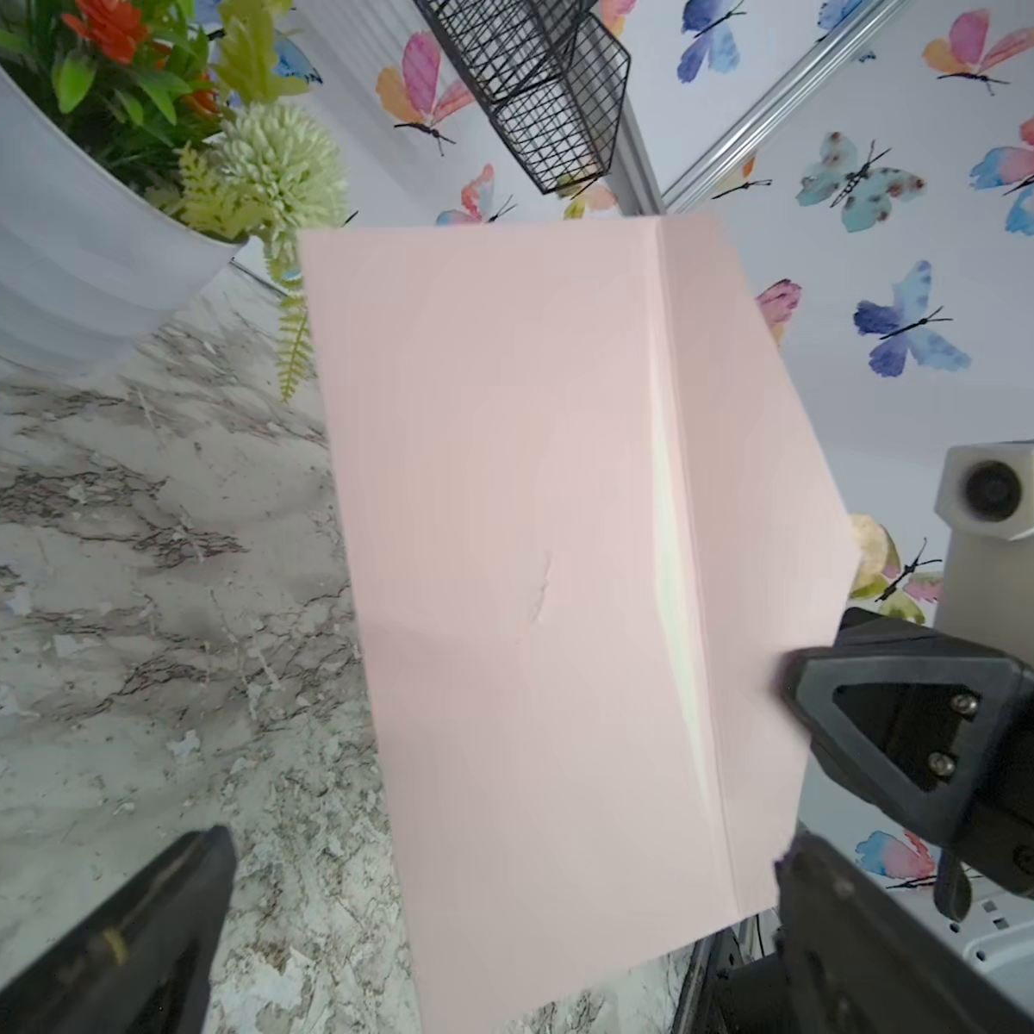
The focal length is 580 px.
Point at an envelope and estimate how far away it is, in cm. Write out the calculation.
Pixel: (601, 547)
Edge pixels: (547, 224), (665, 951)
Apparent size = sqrt((665 - 547)^2 + (951 - 224)^2) = 737 px
True size: about 19.9 cm
Distance = focal length * true size / apparent size = 580 * 19.9 / 737 = 15.7 cm
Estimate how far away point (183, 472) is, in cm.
34.0
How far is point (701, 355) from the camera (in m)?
0.162
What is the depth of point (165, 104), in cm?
23.3
